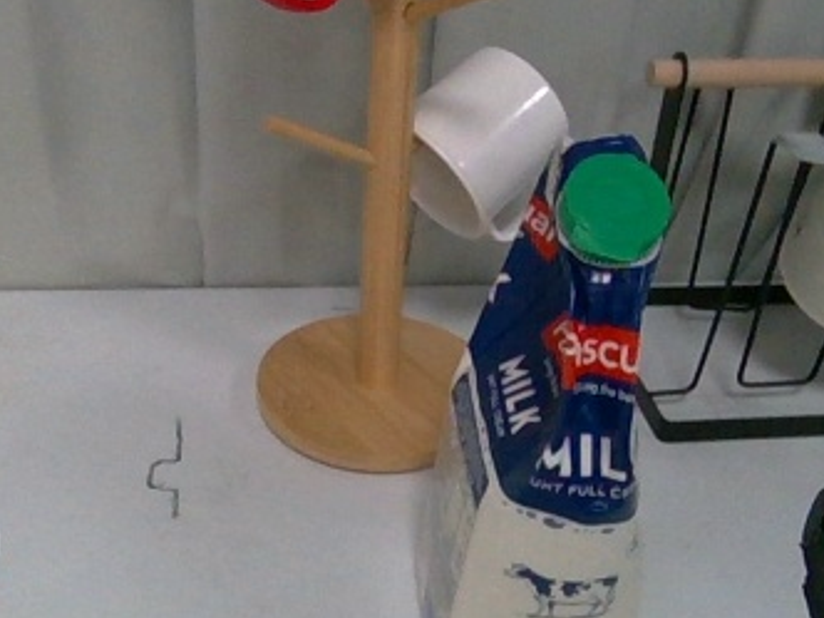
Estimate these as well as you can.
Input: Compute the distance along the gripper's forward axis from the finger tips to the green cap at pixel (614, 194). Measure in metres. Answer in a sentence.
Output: The along-axis distance from the fingertips to the green cap at pixel (614, 194) works out to 0.173 metres.
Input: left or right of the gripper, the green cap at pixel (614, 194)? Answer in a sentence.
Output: The lateral correction needed for the green cap at pixel (614, 194) is to the right.
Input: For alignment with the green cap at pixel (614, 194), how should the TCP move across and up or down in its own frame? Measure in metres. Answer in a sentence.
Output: It's 0.081 metres right and 0.046 metres down in the gripper's frame.
